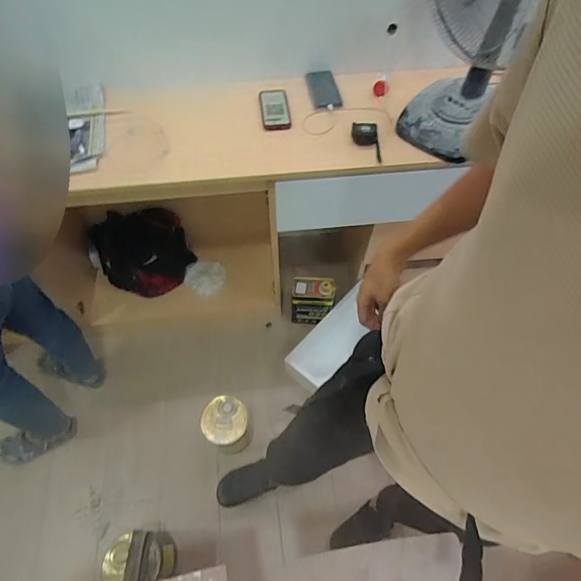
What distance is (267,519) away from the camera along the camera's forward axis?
1314 mm

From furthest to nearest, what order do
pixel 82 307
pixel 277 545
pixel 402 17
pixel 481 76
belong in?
1. pixel 82 307
2. pixel 277 545
3. pixel 402 17
4. pixel 481 76

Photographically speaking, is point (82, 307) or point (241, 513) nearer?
point (241, 513)

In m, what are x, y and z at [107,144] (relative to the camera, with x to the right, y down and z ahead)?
(-0.485, -0.385, 1.036)

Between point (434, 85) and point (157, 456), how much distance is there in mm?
1604

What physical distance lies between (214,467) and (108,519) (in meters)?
0.383

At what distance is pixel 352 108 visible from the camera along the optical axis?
1.133 meters

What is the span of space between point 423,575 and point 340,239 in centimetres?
138.6

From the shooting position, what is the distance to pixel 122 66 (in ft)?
3.747

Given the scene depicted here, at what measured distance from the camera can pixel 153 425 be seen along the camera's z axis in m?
1.566

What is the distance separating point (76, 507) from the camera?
1.376 m

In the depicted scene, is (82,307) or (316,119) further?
(82,307)

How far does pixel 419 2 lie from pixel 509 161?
1.173 metres

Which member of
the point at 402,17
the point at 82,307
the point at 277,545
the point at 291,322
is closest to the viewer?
the point at 402,17

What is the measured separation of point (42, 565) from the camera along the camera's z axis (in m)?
1.306

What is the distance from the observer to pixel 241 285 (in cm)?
176.7

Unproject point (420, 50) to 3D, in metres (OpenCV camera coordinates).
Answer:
(0.429, -0.793, 1.296)

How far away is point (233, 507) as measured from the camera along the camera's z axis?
1.306m

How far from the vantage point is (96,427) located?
1.497 metres

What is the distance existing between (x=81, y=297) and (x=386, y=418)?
1395 mm

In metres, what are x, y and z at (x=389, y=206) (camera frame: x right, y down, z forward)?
(0.297, -0.252, 1.173)

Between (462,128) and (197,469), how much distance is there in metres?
1.458

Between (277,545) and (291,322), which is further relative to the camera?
(291,322)
